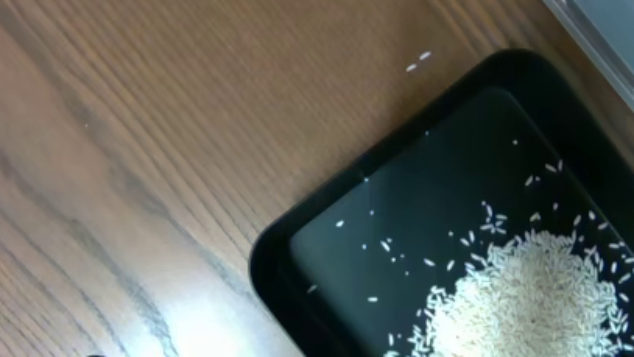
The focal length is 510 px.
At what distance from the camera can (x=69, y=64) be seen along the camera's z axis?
0.298 m

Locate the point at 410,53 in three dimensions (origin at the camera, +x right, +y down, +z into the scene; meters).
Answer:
(0.054, -0.071, 0.290)

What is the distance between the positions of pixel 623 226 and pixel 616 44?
0.346 ft

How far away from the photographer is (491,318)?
275 mm

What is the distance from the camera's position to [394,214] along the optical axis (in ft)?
0.924

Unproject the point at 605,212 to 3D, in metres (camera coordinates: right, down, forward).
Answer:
(0.166, 0.020, 0.277)

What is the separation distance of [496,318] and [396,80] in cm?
14.7

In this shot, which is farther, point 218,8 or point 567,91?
point 218,8

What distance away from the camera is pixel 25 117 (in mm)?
297

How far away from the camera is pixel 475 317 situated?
10.86 inches

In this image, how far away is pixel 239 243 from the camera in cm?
28.7

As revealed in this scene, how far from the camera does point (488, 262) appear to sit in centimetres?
27.8

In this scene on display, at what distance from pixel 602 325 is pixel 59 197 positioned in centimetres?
31.6

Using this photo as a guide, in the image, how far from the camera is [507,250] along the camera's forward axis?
27.8 centimetres

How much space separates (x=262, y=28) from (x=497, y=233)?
0.177 metres

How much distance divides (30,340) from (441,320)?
230mm

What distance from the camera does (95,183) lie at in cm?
29.3

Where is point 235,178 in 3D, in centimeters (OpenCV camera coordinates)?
(-4.5, 0.0, 29.0)
